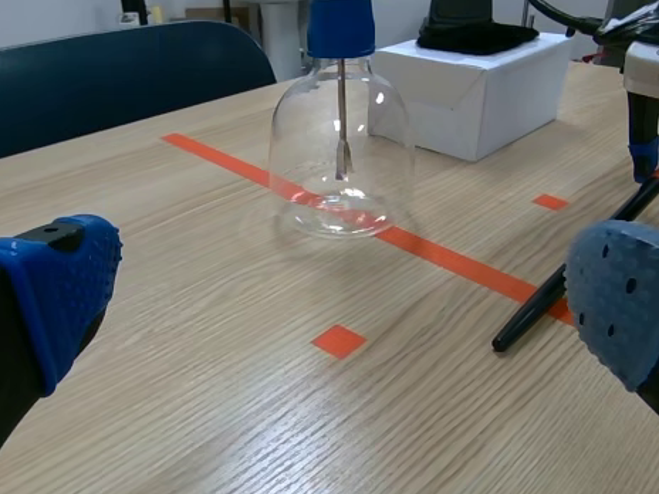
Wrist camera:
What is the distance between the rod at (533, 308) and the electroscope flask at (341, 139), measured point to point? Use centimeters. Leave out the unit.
14.0
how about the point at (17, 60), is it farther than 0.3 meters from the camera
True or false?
true
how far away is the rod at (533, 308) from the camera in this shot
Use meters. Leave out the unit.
0.280
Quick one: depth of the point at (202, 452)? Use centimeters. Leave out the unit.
21.3
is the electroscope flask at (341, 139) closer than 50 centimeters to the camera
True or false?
true
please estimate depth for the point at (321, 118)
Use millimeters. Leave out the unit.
329
